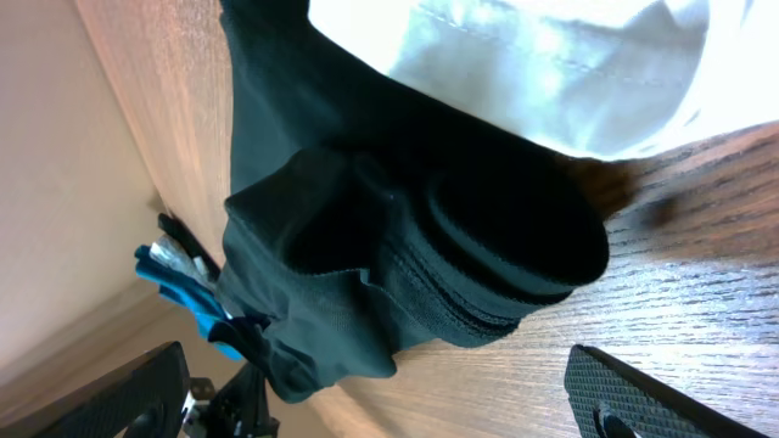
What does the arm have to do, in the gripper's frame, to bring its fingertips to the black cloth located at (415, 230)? right by 0.7 cm, up by 3.1 cm and forward by 0.8 cm
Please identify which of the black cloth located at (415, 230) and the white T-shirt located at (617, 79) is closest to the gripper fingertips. black cloth
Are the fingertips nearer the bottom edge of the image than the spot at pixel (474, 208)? yes
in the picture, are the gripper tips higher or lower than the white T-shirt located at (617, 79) lower
